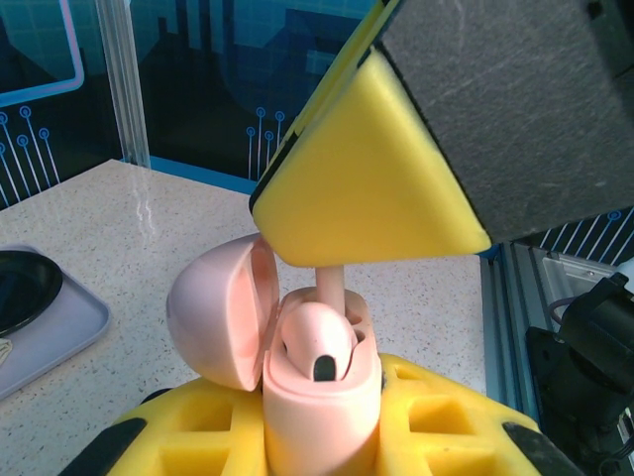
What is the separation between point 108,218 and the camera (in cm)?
58.4

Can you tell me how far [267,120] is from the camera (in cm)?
68.4

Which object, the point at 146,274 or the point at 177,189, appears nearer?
the point at 146,274

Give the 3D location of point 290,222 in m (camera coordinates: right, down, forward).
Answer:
(-0.005, -0.003, 0.072)

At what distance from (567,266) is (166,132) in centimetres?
75.6

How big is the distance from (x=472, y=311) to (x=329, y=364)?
0.489 m

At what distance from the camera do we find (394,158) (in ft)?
0.188

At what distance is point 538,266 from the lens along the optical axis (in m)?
0.600

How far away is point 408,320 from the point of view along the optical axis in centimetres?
47.4

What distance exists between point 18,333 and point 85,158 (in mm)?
407

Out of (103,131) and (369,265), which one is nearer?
(369,265)

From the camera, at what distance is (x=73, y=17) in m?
0.606

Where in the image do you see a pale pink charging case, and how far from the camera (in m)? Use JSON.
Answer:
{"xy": [319, 402], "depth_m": 0.055}

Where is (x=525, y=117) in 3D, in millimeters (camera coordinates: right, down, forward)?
(30, -17, 55)

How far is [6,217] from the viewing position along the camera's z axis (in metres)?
0.557

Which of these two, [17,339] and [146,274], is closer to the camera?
[17,339]

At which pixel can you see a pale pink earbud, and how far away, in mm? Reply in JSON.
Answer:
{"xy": [319, 343], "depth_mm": 59}

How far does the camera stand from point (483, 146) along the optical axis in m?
0.056

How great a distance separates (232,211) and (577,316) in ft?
1.612
